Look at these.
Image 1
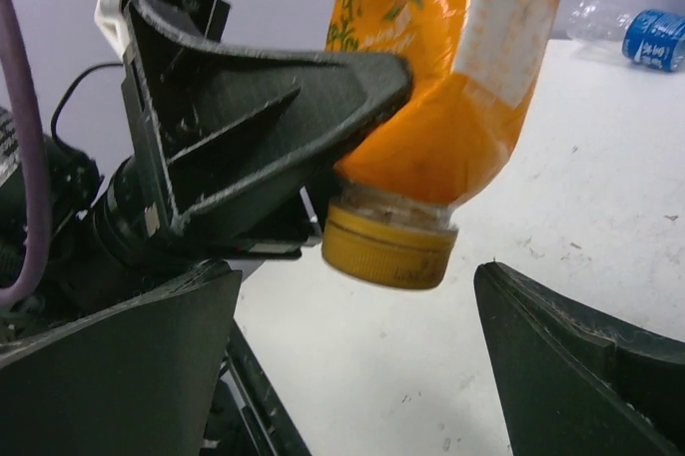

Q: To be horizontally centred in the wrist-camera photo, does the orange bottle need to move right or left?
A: left
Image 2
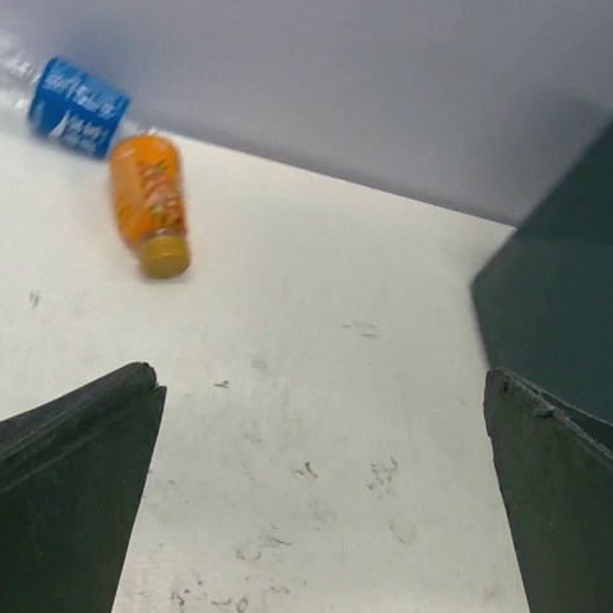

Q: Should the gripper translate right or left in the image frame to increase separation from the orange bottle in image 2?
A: right
